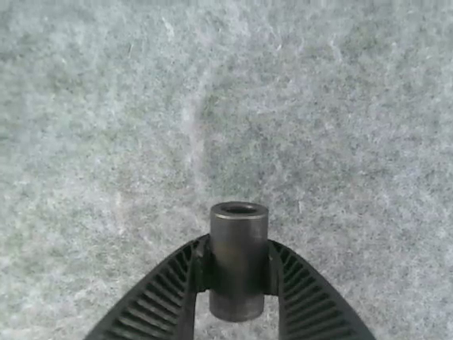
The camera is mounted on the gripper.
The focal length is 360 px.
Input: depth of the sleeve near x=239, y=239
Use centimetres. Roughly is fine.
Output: about 12 centimetres
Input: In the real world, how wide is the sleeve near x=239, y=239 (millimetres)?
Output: about 20 millimetres
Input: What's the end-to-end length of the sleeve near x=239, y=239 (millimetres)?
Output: about 42 millimetres
